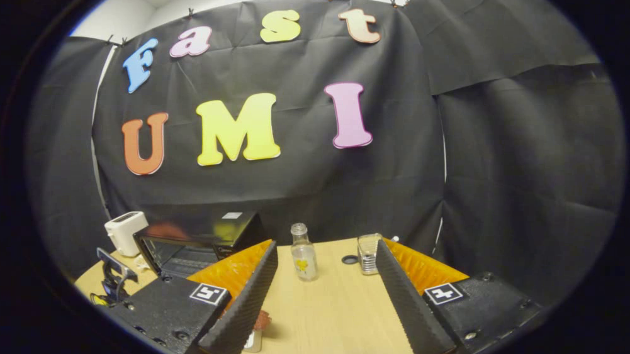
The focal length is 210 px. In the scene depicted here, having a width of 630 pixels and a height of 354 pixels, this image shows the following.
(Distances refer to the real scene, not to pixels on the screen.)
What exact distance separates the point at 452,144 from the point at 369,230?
0.576m

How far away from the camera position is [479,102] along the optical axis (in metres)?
0.523

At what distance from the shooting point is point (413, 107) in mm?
804

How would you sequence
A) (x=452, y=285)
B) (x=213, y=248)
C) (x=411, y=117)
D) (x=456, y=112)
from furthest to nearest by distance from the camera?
(x=411, y=117) → (x=456, y=112) → (x=213, y=248) → (x=452, y=285)

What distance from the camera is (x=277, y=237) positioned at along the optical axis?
81.4 cm

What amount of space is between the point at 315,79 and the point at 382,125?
0.371 m

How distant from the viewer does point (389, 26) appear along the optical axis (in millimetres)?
759

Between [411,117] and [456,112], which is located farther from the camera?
[411,117]

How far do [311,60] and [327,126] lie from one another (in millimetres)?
380

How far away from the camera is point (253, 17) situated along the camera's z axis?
28.89 inches

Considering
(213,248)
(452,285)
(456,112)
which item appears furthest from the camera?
(456,112)

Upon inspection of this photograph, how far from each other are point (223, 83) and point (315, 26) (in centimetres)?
57.9

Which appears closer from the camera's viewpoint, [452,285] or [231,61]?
[452,285]

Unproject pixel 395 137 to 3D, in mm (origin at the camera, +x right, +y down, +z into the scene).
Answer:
(349, -192, 815)

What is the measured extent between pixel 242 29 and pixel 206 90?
1.466 feet

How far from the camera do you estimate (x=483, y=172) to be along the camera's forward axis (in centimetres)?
58.1

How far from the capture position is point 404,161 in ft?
2.706

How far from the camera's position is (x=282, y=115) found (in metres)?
0.786

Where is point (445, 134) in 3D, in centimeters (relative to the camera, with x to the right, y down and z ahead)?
(60.4, -21.6, 77.7)

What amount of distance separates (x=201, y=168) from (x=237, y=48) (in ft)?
2.203

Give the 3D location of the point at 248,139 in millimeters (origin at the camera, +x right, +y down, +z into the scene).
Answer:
(-273, -171, 783)

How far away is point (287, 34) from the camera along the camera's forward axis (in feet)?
2.525
